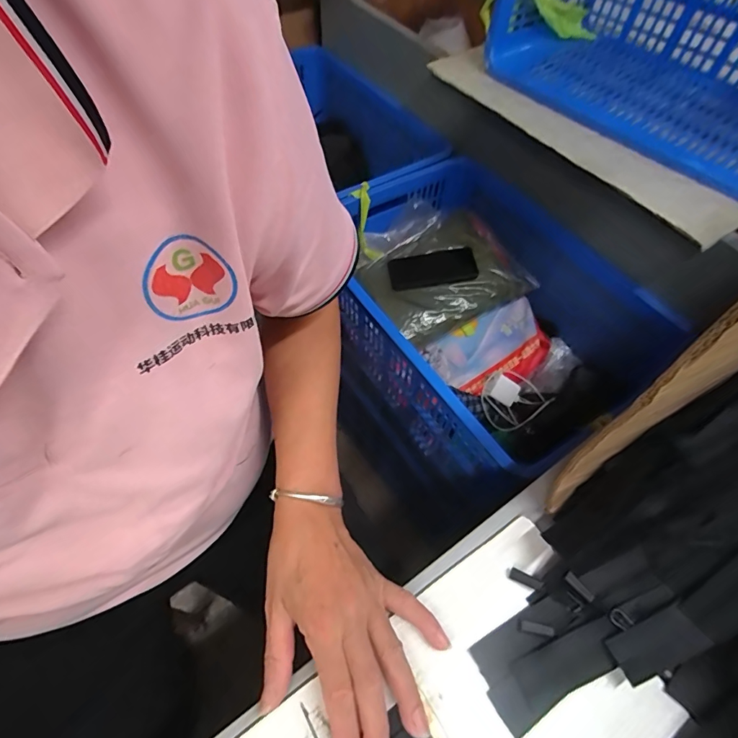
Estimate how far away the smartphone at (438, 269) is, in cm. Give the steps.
Opposite edges: (389, 277), (476, 262)
Actual size across the view: about 17.6 cm
Apparent size = sqrt((476 - 389)^2 + (277 - 262)^2) = 88 px
Focal length: about 440 px
Distance from the camera = focal length * actual size / apparent size = 440 * 17.6 / 88 = 88.0 cm
